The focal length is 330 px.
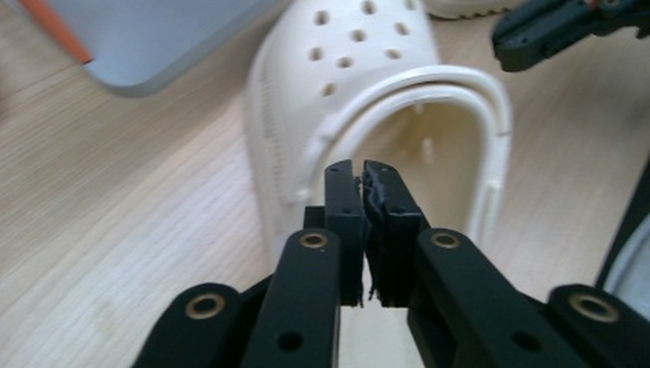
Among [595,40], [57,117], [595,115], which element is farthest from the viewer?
[595,40]

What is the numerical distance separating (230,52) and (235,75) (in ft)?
0.062

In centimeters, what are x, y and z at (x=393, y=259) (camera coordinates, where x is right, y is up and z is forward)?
(1.7, -1.8, 8.1)

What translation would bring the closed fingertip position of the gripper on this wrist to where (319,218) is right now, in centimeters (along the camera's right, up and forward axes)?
(-1.1, -0.2, -2.2)

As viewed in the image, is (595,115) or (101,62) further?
(595,115)

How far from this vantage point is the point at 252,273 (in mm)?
181

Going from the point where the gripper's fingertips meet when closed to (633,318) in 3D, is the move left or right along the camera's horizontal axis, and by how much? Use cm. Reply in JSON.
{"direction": "right", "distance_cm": 4.0}

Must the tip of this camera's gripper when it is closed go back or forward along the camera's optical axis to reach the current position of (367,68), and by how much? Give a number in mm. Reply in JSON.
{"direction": "forward", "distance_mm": 36}

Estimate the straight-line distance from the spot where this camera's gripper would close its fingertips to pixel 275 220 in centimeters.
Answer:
7.6

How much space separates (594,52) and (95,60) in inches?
15.45

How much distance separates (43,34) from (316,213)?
228mm

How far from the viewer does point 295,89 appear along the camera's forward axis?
0.159 m

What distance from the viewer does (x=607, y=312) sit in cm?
5.5

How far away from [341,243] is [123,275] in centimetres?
14.2

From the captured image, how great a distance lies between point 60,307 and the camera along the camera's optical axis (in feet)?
0.524

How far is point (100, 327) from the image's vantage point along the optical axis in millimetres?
160

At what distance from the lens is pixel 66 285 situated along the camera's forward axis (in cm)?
16.3

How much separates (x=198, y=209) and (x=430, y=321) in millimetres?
150

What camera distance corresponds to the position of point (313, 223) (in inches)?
3.53

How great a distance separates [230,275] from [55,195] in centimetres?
10.2

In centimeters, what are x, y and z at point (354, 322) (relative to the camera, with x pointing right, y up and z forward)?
(1.6, -7.6, 18.2)

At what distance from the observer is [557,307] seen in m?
0.056

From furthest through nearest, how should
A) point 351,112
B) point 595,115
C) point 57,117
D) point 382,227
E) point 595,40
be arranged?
point 595,40, point 595,115, point 57,117, point 351,112, point 382,227

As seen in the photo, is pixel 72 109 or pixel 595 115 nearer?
pixel 72 109

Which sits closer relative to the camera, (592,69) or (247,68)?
(247,68)

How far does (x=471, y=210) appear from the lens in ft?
0.600

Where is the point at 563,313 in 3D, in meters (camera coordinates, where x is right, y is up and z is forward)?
(0.040, -0.022, 0.055)
